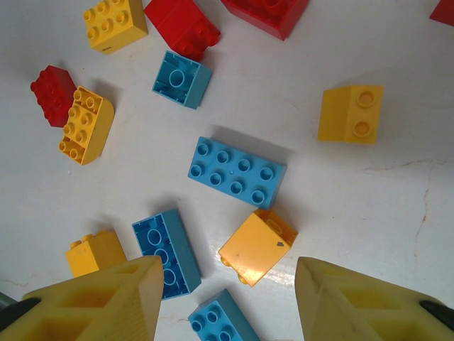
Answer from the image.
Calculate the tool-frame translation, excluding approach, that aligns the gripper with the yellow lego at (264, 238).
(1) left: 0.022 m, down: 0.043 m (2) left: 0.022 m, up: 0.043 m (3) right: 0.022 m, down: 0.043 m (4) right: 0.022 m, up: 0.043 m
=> (3) right: 0.022 m, down: 0.043 m
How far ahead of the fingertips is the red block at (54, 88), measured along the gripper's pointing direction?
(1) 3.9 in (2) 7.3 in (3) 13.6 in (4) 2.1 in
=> (2) 7.3 in
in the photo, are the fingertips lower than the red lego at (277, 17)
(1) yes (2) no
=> (1) yes
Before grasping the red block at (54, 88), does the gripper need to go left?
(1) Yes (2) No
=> (1) Yes
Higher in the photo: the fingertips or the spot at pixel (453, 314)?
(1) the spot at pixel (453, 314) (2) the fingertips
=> (2) the fingertips
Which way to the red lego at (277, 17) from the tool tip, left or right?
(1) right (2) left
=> (1) right
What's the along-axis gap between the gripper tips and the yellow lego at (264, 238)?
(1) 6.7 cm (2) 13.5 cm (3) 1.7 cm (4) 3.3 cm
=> (1) 6.7 cm
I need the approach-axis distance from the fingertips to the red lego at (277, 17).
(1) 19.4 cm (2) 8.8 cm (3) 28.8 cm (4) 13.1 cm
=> (4) 13.1 cm
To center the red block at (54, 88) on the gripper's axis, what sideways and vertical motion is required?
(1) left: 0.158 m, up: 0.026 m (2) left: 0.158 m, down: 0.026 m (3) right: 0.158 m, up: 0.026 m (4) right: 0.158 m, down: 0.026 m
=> (1) left: 0.158 m, up: 0.026 m
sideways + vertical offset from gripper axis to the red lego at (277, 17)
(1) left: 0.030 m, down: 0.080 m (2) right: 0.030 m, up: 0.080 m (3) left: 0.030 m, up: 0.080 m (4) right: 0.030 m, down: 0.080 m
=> (2) right: 0.030 m, up: 0.080 m
